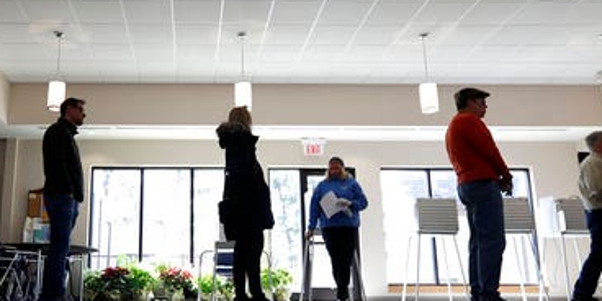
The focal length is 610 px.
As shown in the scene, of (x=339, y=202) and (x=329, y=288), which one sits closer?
(x=339, y=202)

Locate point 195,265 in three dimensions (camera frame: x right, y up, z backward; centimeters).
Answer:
(-148, -161, -843)

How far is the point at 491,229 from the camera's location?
3.55 metres

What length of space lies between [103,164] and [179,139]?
113 centimetres

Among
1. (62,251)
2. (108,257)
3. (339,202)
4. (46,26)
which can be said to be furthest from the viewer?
(108,257)

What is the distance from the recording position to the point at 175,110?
317 inches

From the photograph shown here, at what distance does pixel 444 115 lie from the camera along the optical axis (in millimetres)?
8488

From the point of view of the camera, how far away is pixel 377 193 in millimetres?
8890

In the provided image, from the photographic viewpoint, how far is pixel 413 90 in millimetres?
8637

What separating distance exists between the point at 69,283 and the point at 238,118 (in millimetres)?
5138

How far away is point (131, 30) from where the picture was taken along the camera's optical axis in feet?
20.7

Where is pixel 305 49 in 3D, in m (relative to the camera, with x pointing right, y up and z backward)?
(0.04, 1.17, -7.12)

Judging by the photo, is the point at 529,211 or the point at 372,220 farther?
the point at 372,220

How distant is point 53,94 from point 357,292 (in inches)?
181

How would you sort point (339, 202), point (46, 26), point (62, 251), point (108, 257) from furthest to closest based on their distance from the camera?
1. point (108, 257)
2. point (46, 26)
3. point (339, 202)
4. point (62, 251)

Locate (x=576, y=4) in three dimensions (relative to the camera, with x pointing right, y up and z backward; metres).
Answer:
(2.66, 1.43, -6.30)

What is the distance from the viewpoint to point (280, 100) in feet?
27.3

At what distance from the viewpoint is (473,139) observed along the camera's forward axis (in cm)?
358

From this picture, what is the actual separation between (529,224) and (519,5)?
222cm

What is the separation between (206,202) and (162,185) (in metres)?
0.68

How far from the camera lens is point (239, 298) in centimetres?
342

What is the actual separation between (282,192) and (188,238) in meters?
1.49

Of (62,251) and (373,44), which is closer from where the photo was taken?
(62,251)
